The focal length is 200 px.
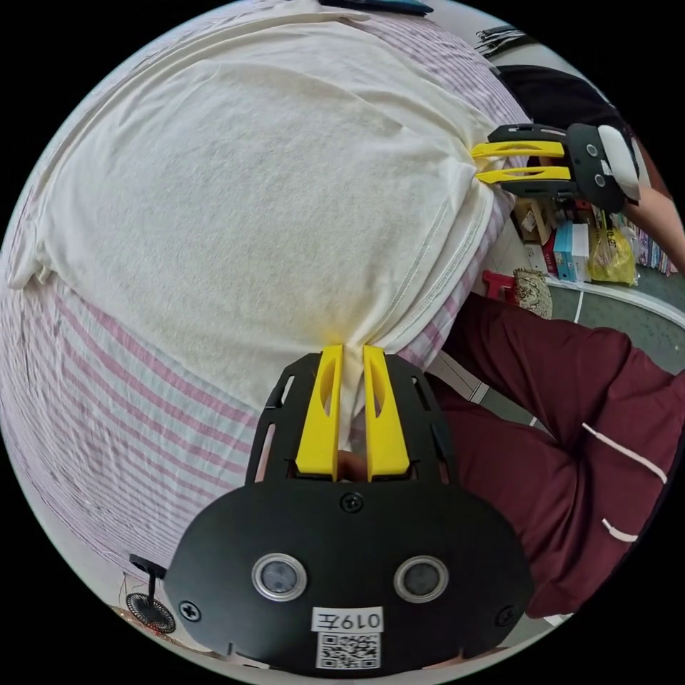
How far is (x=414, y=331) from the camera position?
0.234 meters

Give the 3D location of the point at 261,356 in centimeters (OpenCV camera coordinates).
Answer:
(-8.7, 0.8, 19.6)

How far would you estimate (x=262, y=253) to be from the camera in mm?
170

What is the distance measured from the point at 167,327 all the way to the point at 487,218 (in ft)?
1.429

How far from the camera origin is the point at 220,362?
0.185 meters

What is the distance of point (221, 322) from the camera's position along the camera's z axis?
0.175m

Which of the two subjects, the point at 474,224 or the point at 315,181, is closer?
the point at 315,181

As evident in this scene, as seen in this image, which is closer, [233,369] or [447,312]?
[233,369]

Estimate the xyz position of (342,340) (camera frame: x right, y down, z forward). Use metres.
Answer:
(-0.004, -0.009, 0.215)

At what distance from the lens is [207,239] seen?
0.486ft

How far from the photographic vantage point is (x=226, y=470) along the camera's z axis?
0.232 m

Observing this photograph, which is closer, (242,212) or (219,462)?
(242,212)

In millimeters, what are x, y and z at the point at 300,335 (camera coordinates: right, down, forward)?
(-47, -13, 202)

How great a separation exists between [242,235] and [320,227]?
76mm

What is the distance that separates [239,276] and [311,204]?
10.0 centimetres

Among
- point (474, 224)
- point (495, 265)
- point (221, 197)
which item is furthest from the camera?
point (495, 265)

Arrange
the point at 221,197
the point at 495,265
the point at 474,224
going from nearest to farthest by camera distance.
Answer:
the point at 221,197
the point at 474,224
the point at 495,265

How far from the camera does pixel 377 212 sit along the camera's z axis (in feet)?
0.610

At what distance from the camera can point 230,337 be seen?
0.181 m

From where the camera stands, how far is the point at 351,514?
0.045 m

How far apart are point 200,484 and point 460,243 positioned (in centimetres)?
52.1

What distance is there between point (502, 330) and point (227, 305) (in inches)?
20.43

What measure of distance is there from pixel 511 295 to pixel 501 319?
113.6 centimetres
